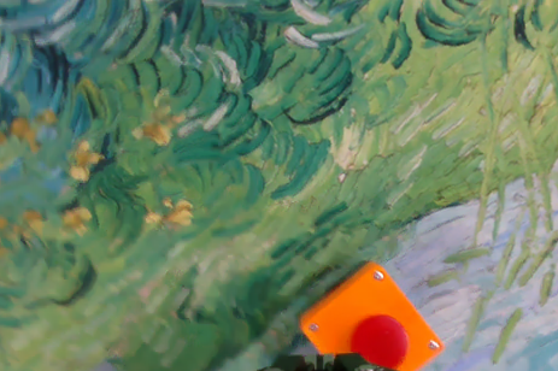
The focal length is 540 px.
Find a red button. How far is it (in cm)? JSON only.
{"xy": [380, 337], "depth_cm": 36.1}
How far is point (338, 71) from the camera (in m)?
0.448
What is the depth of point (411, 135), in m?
0.453
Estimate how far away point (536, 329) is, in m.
0.460
